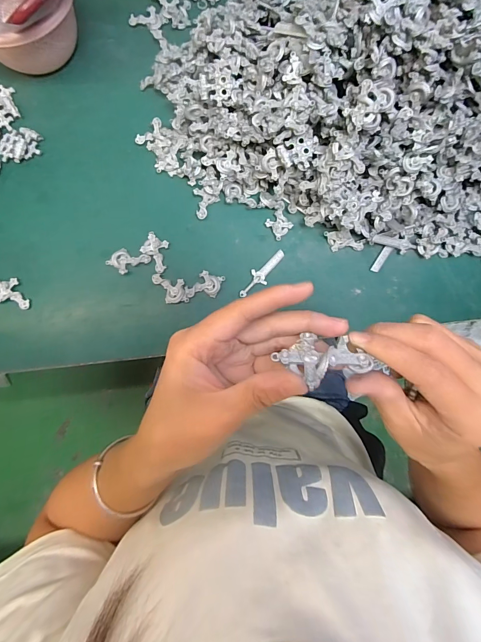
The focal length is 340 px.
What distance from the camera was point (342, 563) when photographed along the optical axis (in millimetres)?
227

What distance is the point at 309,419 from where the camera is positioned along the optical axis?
1.461ft

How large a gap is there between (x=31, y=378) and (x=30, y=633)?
0.995m

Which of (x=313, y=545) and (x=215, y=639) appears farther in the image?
(x=313, y=545)

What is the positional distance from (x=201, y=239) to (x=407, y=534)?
0.334 metres

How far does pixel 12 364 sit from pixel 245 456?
0.291m

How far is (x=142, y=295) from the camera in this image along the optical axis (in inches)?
16.28

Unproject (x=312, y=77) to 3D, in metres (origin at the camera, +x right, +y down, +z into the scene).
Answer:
(0.075, -0.254, 0.318)

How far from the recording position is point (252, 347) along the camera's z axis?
0.694ft

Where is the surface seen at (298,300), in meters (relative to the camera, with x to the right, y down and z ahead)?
(0.031, -0.013, 0.181)

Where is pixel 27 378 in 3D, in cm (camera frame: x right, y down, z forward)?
(-66.8, 16.7, 106.3)

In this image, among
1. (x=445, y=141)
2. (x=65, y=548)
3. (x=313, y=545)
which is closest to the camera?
(x=313, y=545)

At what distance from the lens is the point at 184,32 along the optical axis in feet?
1.321

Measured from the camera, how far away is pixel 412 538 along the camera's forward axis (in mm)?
234

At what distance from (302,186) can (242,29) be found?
222mm

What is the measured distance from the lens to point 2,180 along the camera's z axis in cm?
39.4

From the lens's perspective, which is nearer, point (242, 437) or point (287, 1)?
point (242, 437)

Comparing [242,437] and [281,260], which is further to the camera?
[281,260]

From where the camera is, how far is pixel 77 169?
0.404m

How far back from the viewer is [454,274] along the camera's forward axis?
17.09 inches

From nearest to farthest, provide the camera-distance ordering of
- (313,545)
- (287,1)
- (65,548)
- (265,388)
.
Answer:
1. (265,388)
2. (313,545)
3. (65,548)
4. (287,1)

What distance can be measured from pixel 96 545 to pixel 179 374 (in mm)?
207

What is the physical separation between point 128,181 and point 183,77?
0.149 meters
